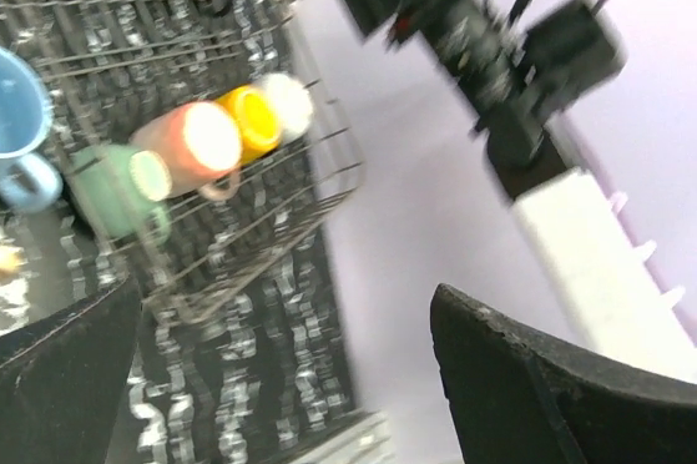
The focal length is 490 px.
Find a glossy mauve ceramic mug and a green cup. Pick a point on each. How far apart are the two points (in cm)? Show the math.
Glossy mauve ceramic mug: at (196, 137), depth: about 48.9 cm
Green cup: at (119, 181), depth: about 44.6 cm
Gap across the image: about 7.9 cm
Depth gap = 48.9 - 44.6 = 4.3 cm
Straight-line distance = sqrt(gap across the image^2 + depth gap^2) = sqrt(7.9^2 + 4.3^2) = 9.0 cm
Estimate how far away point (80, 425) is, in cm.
10.8
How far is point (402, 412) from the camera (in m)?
0.768
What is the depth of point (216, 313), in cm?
59.0
